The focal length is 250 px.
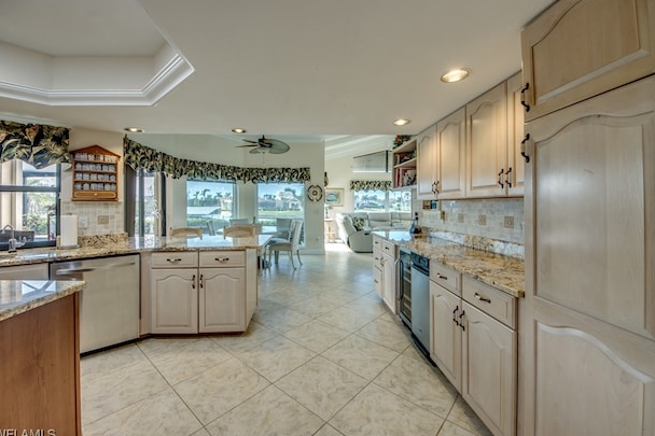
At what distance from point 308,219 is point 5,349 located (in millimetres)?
5677

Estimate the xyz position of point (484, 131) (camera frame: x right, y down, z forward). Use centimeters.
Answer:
(113, -62, 181)

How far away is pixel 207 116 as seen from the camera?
2.34 m

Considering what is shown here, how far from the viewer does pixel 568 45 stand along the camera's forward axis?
3.10 feet

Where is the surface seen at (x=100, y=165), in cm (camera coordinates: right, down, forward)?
(-243, -57, 265)

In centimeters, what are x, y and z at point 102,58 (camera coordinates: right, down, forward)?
(-176, -125, 195)

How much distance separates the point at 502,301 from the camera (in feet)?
4.04

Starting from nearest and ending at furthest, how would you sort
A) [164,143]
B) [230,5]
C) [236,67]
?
1. [230,5]
2. [236,67]
3. [164,143]

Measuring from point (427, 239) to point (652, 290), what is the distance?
2.13m

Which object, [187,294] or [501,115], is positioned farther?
[187,294]

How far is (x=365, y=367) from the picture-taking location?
6.51 ft

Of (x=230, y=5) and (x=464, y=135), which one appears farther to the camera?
(x=464, y=135)

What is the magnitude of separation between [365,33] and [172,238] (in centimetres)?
313

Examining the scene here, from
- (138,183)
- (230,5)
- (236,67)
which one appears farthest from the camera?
(138,183)

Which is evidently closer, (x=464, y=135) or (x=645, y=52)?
(x=645, y=52)

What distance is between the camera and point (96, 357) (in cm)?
211

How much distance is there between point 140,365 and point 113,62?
95.5 inches

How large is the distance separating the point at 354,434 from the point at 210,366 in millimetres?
1244

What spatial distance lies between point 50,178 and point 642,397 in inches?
165

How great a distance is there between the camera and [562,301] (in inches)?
37.7

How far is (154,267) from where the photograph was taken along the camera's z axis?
236 cm

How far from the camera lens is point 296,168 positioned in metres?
6.46

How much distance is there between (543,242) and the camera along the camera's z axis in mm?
1030
